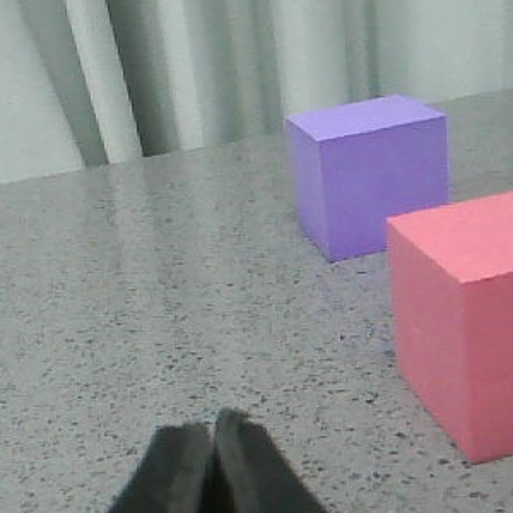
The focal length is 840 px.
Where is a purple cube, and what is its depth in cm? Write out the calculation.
Position in the image: (368, 159)
Opposite edges: (297, 190), (446, 162)
Apparent span = √((446 − 297)² + (190 − 162)²) = 152 px
Physical span ≈ 7.5 cm
Depth = focal length × physical span / apparent span = 840 × 7.5 / 152 = 41.4 cm
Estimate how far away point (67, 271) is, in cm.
44.4
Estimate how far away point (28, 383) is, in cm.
33.4
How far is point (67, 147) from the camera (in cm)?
63.7
